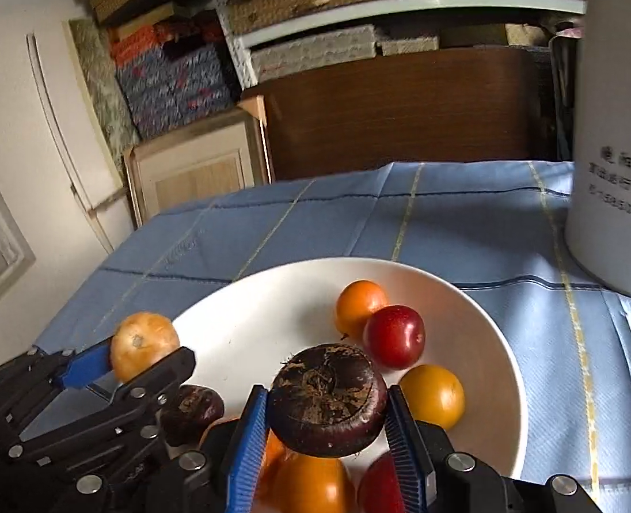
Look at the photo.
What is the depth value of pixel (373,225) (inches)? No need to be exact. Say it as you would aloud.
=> fifteen inches
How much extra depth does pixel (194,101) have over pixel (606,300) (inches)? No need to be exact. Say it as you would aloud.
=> forty inches
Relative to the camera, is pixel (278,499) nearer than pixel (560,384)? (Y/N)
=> Y
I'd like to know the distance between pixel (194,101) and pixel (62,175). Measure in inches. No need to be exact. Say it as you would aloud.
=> twenty-three inches
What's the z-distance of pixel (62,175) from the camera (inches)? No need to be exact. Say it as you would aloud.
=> forty-two inches
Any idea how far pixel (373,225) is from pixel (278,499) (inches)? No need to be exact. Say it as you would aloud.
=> twelve inches
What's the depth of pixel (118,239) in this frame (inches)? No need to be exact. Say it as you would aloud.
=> fifty-two inches
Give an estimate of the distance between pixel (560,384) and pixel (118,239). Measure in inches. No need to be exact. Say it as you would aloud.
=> sixty inches
